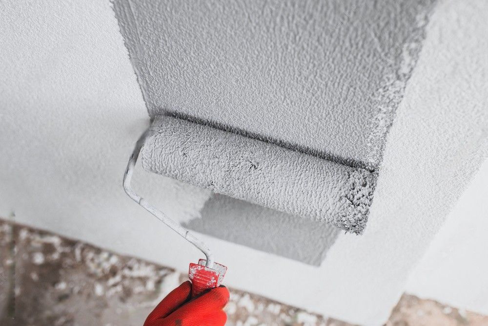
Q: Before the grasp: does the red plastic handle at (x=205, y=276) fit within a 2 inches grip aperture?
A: yes
